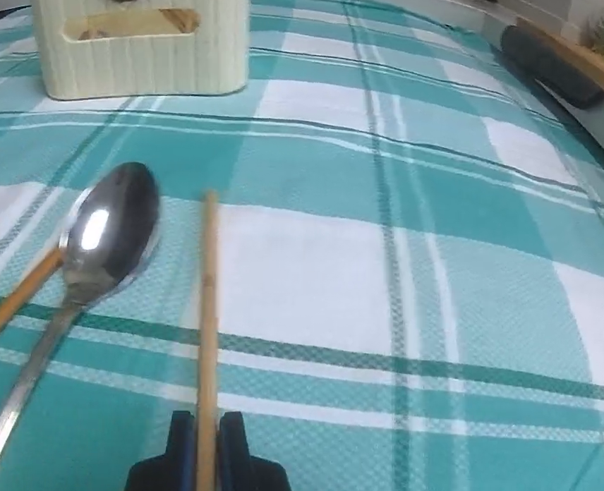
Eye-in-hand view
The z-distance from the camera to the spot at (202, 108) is 28 centimetres.
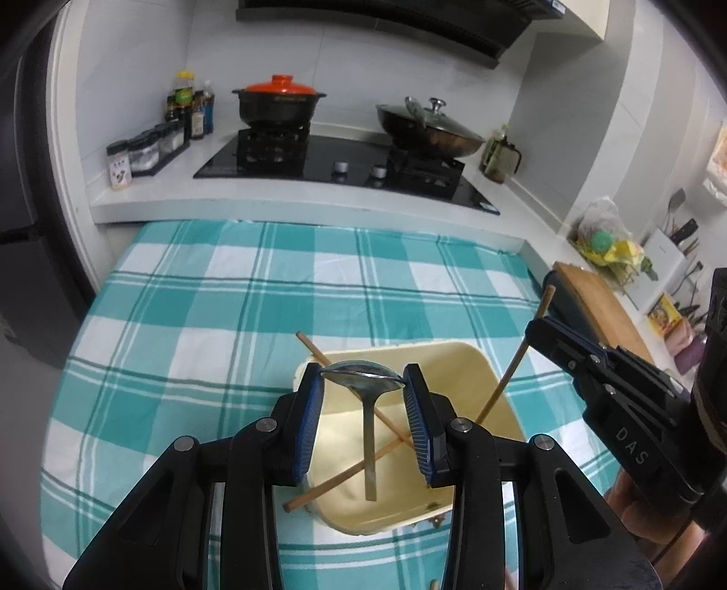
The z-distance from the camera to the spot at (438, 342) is 22 centimetres.
